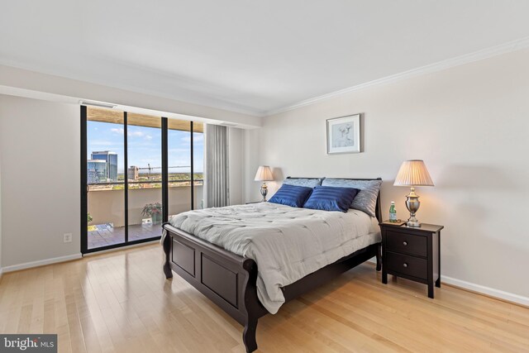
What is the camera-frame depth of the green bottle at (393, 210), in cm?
288.1
